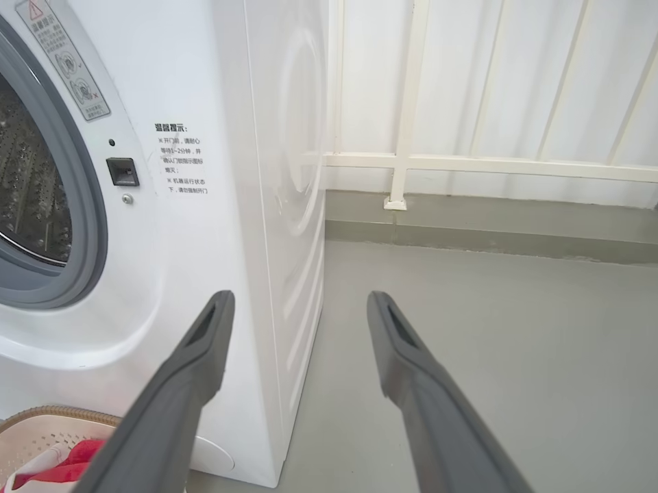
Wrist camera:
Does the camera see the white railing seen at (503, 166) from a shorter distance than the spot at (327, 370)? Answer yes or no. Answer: no
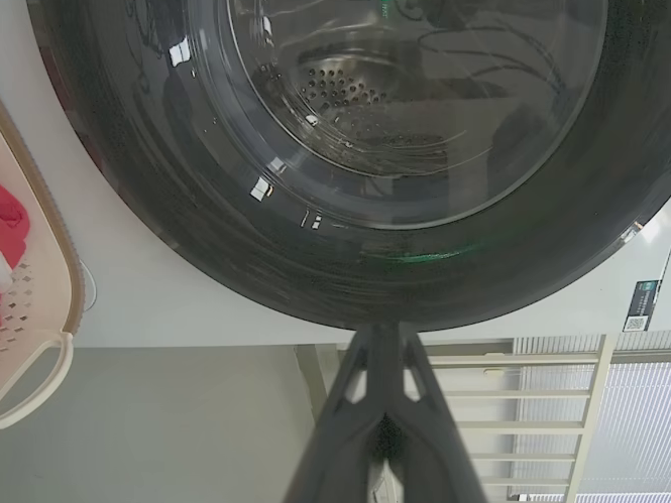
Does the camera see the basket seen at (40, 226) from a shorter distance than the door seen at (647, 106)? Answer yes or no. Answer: no
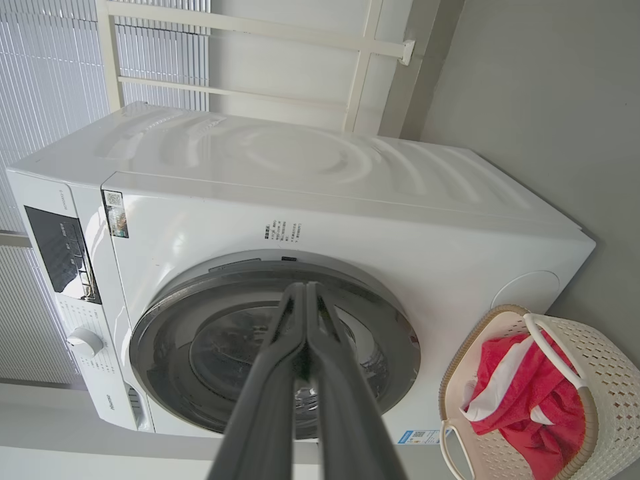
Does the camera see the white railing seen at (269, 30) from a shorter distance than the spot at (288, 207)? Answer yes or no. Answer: no
